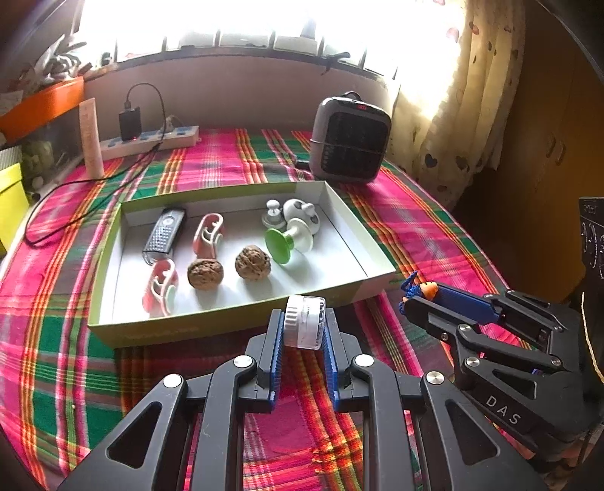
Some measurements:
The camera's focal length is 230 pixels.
Prompt: If a second camera were placed far out along the first camera's view direction, facing back at it, which object would it see as more distant, the small white round jar at (x=305, y=321) or the green-and-white spool at (x=287, y=242)?
Response: the small white round jar

Prompt: At a constant speed, which of the remote at (x=164, y=234) or the small white round jar at (x=305, y=321) would the camera reach later if heading straight for it?
Response: the remote

Prompt: Name the side of the small white round jar at (x=305, y=321) where the remote at (x=164, y=234) is, left or right.
Response: left

Prompt: Which horizontal direction in the camera image points from the remote at (x=164, y=234) toward the green-and-white spool at (x=287, y=242): left or right?
Response: right

